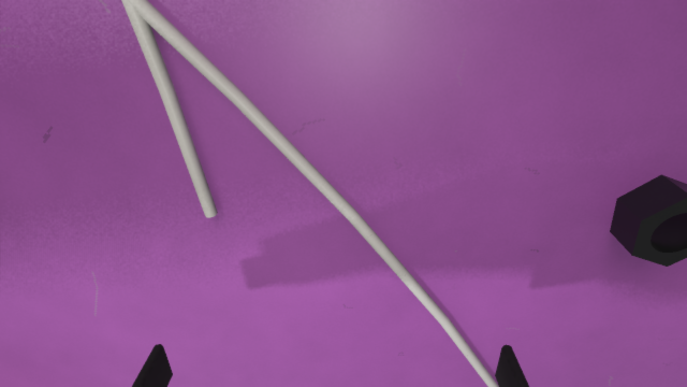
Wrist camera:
Distance between the spot at pixel 534,60 and the nut @ 647,214 please
Measure in centimetres. Format: JSON
Answer:
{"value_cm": 6.3}
How much is the distance from the spot at pixel 17,318 to the spot at pixel 126,122 in centimetres? Format: JSON
Answer:
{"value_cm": 12.4}
distance camera the spot at pixel 534,60
Measure in centimetres. Format: JSON
Answer:
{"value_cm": 11.0}
What depth would a depth sensor at the camera report for the spot at pixel 126,122 in centimetres? Format: JSON
Answer:
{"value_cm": 12.3}
which one closer to camera, the spot at pixel 83,79 or the spot at pixel 17,318? Format: JSON
Answer:
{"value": "spot at pixel 83,79"}
distance the spot at pixel 83,79 and the spot at pixel 602,65
Measure in centimetres. Format: JSON
Answer:
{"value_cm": 15.4}
